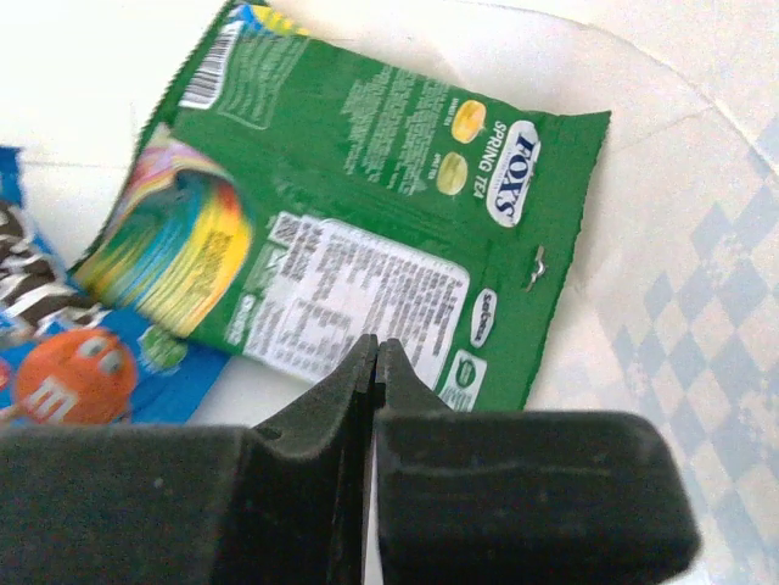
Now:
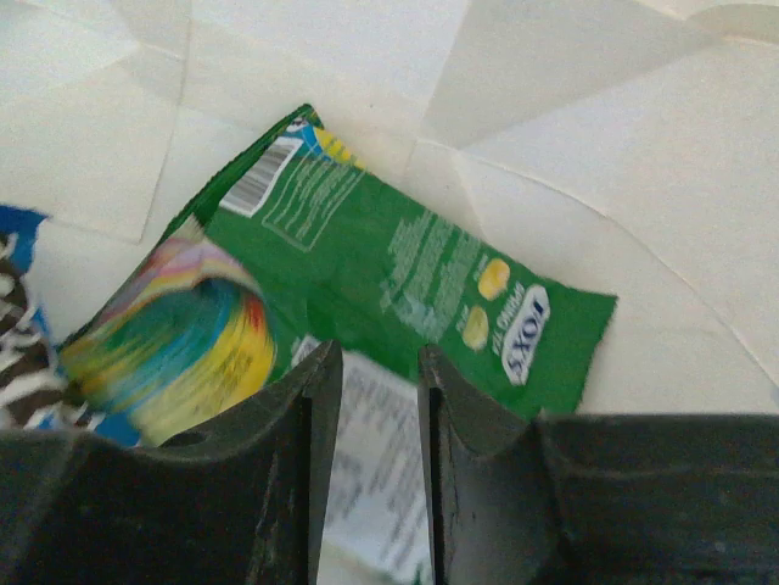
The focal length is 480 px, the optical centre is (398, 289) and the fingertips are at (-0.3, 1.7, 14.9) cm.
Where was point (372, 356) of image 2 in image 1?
[349, 221]
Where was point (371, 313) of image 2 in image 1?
[337, 178]
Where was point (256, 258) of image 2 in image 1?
[220, 147]
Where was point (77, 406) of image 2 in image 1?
[86, 308]
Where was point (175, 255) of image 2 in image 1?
[154, 162]
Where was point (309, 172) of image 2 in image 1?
[253, 51]
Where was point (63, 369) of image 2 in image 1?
[74, 281]
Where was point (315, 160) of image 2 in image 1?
[256, 37]
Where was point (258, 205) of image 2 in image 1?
[213, 96]
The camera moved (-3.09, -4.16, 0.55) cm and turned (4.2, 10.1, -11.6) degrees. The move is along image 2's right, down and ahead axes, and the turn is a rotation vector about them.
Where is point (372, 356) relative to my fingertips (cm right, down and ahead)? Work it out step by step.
Same point in image 1: (349, 221)
Lens distortion: small
With the camera's turn undone = (349, 221) rotated by (-4.2, -10.1, 11.6) degrees = (274, 238)
Shift in y = 238 − 356 = -118 px
Pixels from centre = 238 − 289 = -51 px
Depth = (focal length × move down − pixels from centre × move ahead) / shift = (480 × (-4.16) − (-51) × 0.55) / (-118) = (-1996.8 − (-28.05)) / (-118) = -1968.75 / (-118) = 16.7 cm
Right of the camera = (x − centre x) × depth / focal length = (372 − 398) × 16.7 / 480 = -0.9 cm
Down from the camera = (y − centre y) × depth / focal length = (356 − 289) × 16.7 / 480 = 2.3 cm
From the fingertips = (right, down, depth) − fingertips = (-0.9, 2.3, 16.7) − (-0.3, 1.7, 14.9) = (-0.6, 0.6, 1.8) cm
Between the fingers? maybe
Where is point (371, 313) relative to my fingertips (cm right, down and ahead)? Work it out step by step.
Same point in image 1: (337, 178)
Lens distortion: small
With the camera's turn undone = (337, 178) rotated by (-4.2, -10.1, 11.6) degrees = (271, 192)
Shift in y = 192 − 313 = -121 px
Pixels from centre = 192 − 289 = -97 px
Depth = (focal length × move down − pixels from centre × move ahead) / shift = (480 × (-4.16) − (-97) × 0.55) / (-121) = (-1996.8 − (-53.35)) / (-121) = -1943.45 / (-121) = 16.1 cm
Right of the camera = (x − centre x) × depth / focal length = (371 − 398) × 16.1 / 480 = -0.9 cm
Down from the camera = (y − centre y) × depth / focal length = (313 − 289) × 16.1 / 480 = 0.8 cm
From the fingertips = (right, down, depth) − fingertips = (-0.9, 0.8, 16.1) − (-0.3, 1.7, 14.9) = (-0.6, -0.9, 1.2) cm
Between the fingers? maybe
